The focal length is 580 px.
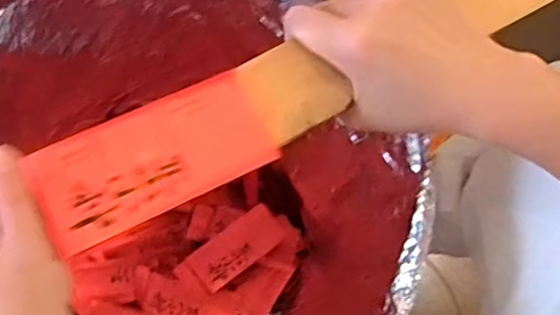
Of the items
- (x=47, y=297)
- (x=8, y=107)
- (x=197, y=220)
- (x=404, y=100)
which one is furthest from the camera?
(x=197, y=220)

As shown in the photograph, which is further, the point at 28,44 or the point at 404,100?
the point at 28,44

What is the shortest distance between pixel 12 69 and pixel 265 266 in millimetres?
408

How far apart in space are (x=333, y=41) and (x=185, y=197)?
113mm

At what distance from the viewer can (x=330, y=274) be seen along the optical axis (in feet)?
2.189

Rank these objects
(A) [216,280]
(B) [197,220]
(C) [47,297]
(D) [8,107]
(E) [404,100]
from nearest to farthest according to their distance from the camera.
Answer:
(C) [47,297] → (E) [404,100] → (D) [8,107] → (A) [216,280] → (B) [197,220]

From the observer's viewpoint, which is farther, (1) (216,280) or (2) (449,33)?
(1) (216,280)

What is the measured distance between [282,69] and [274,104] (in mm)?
20

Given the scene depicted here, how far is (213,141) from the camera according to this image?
0.304 metres

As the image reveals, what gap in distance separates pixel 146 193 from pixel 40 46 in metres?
0.251

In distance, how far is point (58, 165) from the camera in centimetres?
27.5

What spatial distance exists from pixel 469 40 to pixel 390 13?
0.157ft

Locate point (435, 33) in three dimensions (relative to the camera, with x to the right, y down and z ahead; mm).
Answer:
(78, -64, 325)

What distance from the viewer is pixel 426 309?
0.882 meters

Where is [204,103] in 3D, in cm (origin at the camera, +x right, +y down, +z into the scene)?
(-4.0, -2.8, 30.4)

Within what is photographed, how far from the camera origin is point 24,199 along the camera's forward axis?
0.895ft

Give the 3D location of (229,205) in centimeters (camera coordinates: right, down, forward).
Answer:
(-7.0, 6.4, 78.0)

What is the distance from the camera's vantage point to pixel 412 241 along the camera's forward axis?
39.3 cm

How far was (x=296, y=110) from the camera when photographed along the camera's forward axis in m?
0.323

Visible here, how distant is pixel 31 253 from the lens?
0.897 ft

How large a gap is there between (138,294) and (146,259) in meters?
0.047

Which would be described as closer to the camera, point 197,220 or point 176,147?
point 176,147

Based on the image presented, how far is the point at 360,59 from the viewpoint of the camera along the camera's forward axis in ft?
1.040
